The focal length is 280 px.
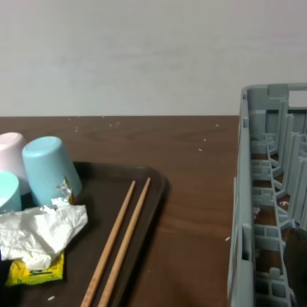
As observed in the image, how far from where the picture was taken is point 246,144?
29.2 cm

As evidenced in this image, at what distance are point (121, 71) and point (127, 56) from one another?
3.6cm

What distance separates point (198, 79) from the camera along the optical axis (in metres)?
0.574

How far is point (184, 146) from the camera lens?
0.504 m

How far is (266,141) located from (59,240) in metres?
0.346

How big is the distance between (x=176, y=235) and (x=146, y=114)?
1.235 feet

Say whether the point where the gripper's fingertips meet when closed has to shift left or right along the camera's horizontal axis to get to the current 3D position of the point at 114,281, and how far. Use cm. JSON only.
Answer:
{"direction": "left", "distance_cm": 3.6}

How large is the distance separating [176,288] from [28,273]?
15.0cm

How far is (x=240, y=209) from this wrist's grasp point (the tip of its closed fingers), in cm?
13.2

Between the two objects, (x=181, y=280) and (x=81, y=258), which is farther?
(x=81, y=258)

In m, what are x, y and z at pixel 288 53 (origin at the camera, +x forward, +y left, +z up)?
(0.509, -0.246, 0.181)

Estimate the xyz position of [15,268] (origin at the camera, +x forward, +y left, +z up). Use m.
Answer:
(0.280, 0.142, -0.119)

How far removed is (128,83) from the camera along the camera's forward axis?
0.620m

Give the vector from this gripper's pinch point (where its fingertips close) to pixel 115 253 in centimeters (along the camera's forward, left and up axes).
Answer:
(21.2, 3.9, -7.6)

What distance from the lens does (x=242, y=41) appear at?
51.8 centimetres

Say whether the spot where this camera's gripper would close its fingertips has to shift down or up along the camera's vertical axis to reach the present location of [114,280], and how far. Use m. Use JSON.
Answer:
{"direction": "down", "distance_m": 0.094}

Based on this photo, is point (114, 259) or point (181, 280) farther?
point (114, 259)

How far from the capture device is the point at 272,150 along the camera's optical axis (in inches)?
17.33

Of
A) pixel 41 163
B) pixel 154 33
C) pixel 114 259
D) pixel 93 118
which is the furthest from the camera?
pixel 93 118

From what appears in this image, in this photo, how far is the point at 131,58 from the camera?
589mm

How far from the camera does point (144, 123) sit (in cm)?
61.3

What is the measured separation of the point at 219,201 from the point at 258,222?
0.056 metres

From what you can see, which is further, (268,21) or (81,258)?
(268,21)

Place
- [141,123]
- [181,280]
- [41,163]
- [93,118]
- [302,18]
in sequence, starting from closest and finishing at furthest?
[181,280] → [41,163] → [302,18] → [141,123] → [93,118]

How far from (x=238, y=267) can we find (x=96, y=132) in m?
0.478

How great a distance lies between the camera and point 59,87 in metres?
0.671

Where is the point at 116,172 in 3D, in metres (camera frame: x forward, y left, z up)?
(0.443, 0.060, -0.031)
